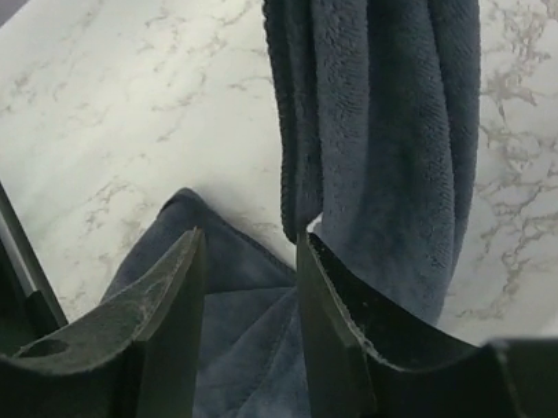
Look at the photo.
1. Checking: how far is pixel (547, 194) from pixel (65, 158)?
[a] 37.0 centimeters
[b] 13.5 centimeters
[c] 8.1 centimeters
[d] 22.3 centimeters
a
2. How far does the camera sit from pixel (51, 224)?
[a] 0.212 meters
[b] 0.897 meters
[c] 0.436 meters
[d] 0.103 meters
c
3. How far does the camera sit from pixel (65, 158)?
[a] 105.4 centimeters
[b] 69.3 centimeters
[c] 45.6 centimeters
c
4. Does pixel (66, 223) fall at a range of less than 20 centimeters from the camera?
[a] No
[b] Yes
a
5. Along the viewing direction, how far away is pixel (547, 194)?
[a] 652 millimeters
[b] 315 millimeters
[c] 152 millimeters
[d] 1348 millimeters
b
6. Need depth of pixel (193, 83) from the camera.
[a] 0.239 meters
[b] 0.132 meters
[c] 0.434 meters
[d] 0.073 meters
c
